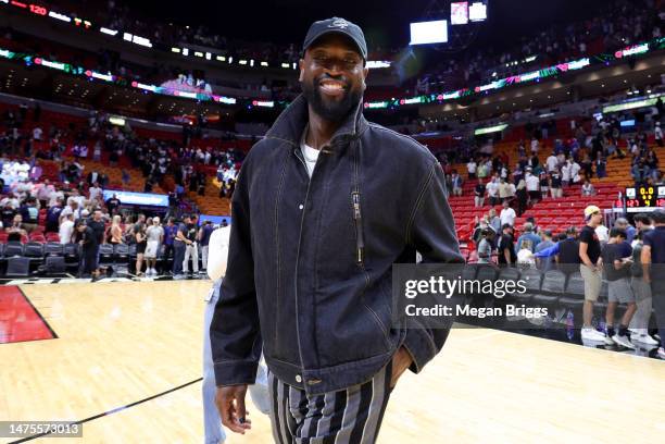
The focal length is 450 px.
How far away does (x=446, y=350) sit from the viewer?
5.31 meters

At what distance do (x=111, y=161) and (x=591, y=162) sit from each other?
21188 mm

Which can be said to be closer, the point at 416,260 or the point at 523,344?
the point at 416,260

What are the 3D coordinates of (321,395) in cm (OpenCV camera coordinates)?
(-3, 41, 107)

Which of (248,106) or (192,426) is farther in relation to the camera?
(248,106)

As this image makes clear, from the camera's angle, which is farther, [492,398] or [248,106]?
[248,106]

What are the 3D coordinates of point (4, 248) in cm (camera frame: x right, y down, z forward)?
(-810, 66, 1105)

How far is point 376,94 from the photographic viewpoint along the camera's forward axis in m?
33.5

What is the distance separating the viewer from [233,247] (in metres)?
1.35

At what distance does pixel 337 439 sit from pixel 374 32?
113 ft

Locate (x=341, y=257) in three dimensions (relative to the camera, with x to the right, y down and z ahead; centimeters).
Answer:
(2, 8, 107)

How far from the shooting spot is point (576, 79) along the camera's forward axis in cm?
2247

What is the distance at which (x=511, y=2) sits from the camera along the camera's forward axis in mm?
26516

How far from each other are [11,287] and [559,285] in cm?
1041

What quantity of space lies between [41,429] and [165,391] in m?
0.97

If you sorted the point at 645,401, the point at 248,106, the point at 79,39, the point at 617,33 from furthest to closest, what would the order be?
the point at 248,106 > the point at 79,39 > the point at 617,33 > the point at 645,401

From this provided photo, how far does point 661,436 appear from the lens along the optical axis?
9.83ft

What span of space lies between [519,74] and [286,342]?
26346mm

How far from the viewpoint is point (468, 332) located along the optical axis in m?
6.52

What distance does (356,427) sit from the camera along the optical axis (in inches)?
42.4

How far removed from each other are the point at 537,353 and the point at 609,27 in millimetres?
23653

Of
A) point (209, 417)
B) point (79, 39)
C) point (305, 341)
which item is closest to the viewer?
point (305, 341)

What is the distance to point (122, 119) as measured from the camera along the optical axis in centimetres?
2714
